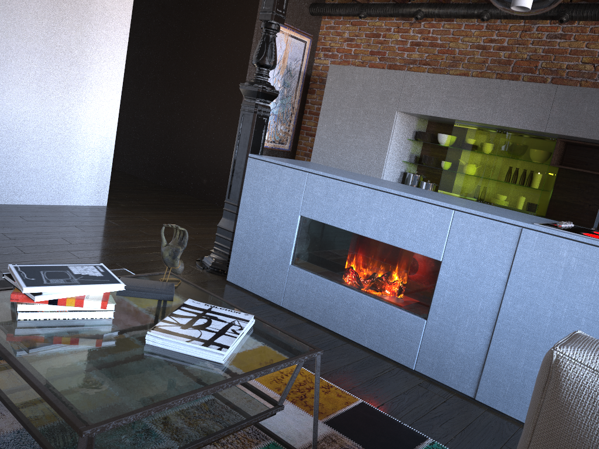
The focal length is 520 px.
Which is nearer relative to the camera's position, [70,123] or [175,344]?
[175,344]

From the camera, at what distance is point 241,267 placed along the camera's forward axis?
10.7ft

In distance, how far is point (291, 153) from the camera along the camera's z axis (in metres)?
6.76

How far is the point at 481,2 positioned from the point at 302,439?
4.98 metres

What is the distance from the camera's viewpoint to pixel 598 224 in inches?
183

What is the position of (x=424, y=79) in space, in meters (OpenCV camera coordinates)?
(1.19, -1.41, 4.93)

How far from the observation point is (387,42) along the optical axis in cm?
596

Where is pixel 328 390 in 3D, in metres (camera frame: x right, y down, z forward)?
(0.12, 0.68, 2.17)

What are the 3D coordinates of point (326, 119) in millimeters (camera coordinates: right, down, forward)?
(290, -1182, 5660)

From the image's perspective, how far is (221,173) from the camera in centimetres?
612

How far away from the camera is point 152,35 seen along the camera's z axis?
6.91 meters

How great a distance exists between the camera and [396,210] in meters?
2.57

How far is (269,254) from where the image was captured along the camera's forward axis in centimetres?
311

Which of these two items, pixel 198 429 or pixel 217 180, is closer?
pixel 198 429

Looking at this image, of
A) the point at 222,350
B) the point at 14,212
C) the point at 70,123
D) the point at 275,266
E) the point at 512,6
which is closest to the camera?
the point at 222,350

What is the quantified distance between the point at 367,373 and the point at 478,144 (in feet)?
10.7

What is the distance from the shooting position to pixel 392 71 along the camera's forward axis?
5142 millimetres

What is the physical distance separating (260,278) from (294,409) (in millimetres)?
1277

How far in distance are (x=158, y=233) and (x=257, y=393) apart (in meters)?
2.88

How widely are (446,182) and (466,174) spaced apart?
0.22 metres

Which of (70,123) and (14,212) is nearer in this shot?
(14,212)

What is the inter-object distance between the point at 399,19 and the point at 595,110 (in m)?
2.61

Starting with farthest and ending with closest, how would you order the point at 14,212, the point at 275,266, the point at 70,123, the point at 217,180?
the point at 217,180
the point at 70,123
the point at 14,212
the point at 275,266
